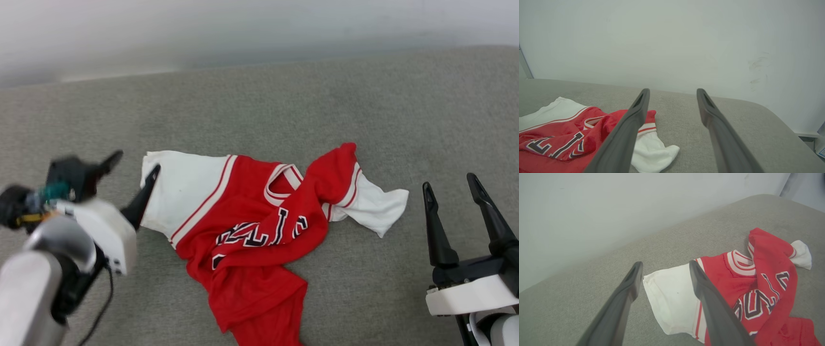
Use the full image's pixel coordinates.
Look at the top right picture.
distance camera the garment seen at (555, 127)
Estimated at 22.1 cm.
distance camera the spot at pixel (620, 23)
Estimated at 54.7 cm.
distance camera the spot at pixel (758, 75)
Estimated at 57.1 cm.
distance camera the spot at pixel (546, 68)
Estimated at 69.7 cm.
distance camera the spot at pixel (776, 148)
Estimated at 25.0 cm.
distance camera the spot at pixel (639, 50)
Estimated at 58.6 cm.
